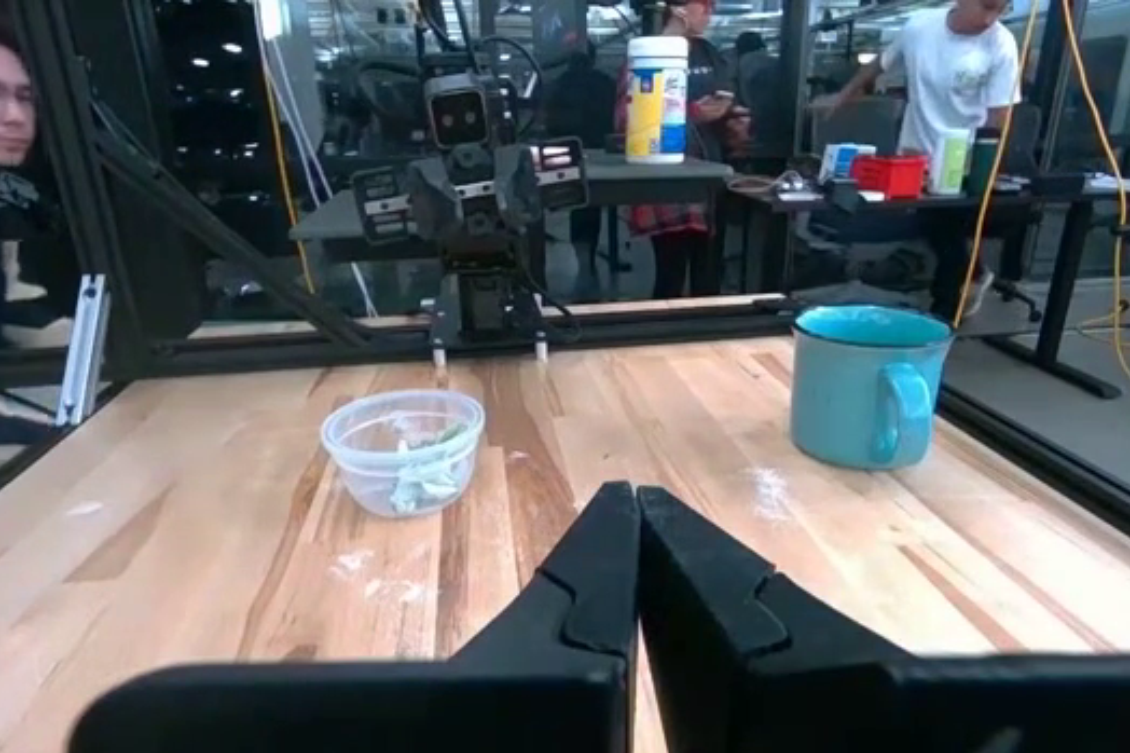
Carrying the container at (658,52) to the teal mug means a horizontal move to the right in the frame.
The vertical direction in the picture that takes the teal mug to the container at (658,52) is up.
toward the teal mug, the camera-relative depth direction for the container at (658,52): closer
